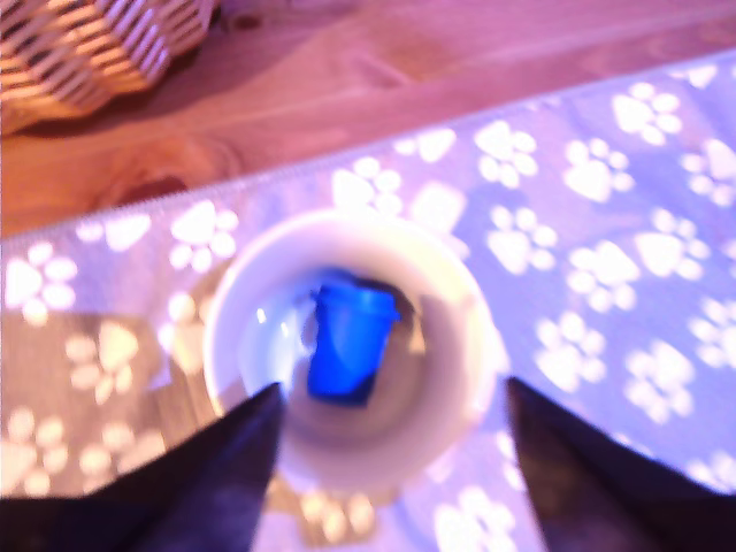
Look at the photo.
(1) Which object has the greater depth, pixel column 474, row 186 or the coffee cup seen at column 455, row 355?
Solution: pixel column 474, row 186
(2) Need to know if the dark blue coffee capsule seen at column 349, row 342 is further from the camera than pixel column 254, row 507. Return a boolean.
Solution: true
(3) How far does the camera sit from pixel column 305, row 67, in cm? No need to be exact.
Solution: 25 centimetres
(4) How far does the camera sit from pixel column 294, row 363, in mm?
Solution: 205 millimetres
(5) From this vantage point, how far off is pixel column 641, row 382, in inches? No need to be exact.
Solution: 9 inches
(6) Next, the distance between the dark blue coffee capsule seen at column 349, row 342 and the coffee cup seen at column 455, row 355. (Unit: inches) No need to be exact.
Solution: 2 inches
